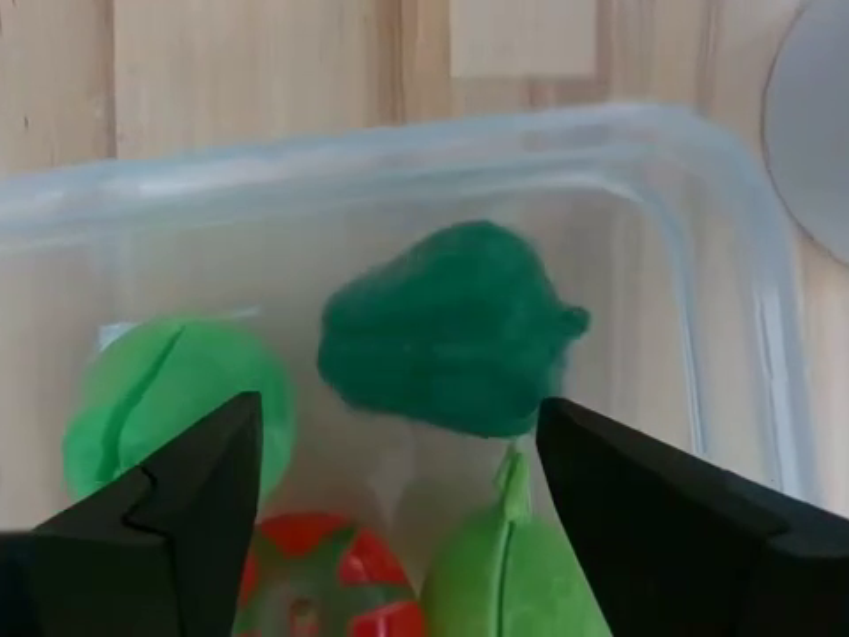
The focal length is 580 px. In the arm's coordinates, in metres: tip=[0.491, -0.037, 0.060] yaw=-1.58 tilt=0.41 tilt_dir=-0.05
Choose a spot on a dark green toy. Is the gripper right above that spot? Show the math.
Dark green toy: at (450, 330)
Going straight down, the gripper lands at: (390, 413)
Gap right in the picture ≈ 0.012 m
Gap up in the picture ≈ 0.018 m
Picture right, in the arm's axes = (cos(yaw), sin(yaw)) = (cos(-1.58), sin(-1.58)) = (-0.009, -1.000)
Picture up, in the arm's axes = (-sin(yaw), cos(yaw)) = (1.000, -0.009)
Move = gap right · picture right + gap up · picture up = 0.012 · (-0.009, -1.000) + 0.018 · (1.000, -0.009) = (0.018, -0.012) m
New position = tip + move = (0.491, -0.037) + (0.018, -0.012) = (0.509, -0.049) m
Length of the move = √(0.018² + (-0.012)²) = 0.022 m
Lined up (within 0.02 m)? 0.022 ≥ 0.02, so no
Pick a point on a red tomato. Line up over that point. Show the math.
Red tomato: at (324, 584)
Going straight down, the gripper lands at: (390, 413)
Gap right in the picture ≈ -0.014 m
Gap up in the picture ≈ -0.031 m
Picture right, in the arm's axes = (cos(yaw), sin(yaw)) = (cos(-1.58), sin(-1.58)) = (-0.009, -1.000)
Picture up, in the arm's axes = (-sin(yaw), cos(yaw)) = (1.000, -0.009)
Move = gap right · picture right + gap up · picture up = -0.014 · (-0.009, -1.000) + (-0.031) · (1.000, -0.009) = (-0.031, 0.014) m
New position = tip + move = (0.491, -0.037) + (-0.031, 0.014) = (0.460, -0.023) m
Length of the move = √((-0.031)² + 0.014²) = 0.034 m
Lined up before moving (within 0.02 m)? 0.034 ≥ 0.02, so no
